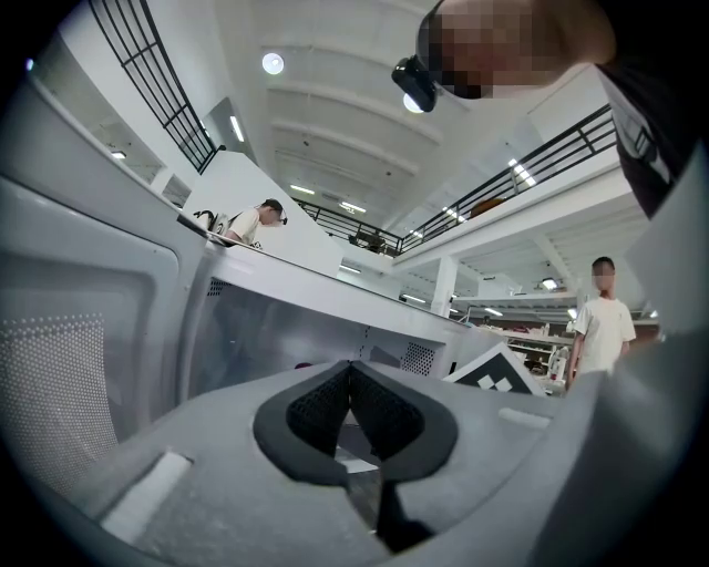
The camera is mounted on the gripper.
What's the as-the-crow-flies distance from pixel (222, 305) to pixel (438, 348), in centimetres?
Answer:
Close to 28.8 centimetres.
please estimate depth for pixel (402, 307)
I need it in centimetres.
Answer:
18.2 centimetres from the camera.
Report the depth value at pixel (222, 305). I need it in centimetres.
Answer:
16.6 centimetres from the camera.
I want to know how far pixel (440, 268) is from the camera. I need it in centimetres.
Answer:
About 297.7 centimetres from the camera.
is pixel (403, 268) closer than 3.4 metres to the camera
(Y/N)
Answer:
N
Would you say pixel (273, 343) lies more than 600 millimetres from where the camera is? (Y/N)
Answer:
N
